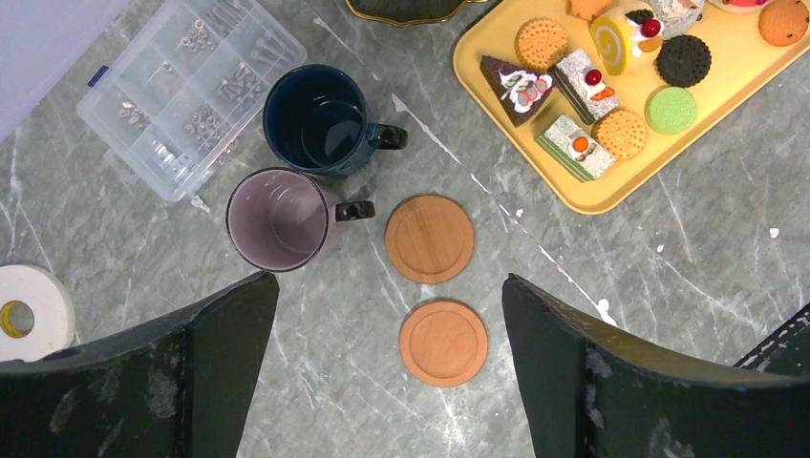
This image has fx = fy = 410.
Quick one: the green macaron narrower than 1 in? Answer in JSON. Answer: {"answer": false}
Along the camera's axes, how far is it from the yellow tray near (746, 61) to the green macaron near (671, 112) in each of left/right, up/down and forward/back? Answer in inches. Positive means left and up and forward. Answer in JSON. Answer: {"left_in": 2.8, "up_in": -1.9, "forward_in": 0.0}
